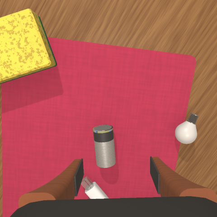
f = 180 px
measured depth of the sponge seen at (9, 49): 19.6 cm
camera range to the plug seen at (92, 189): 24.3 cm
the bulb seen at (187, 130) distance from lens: 21.7 cm
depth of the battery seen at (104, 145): 21.9 cm
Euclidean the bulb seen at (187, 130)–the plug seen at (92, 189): 15.0 cm
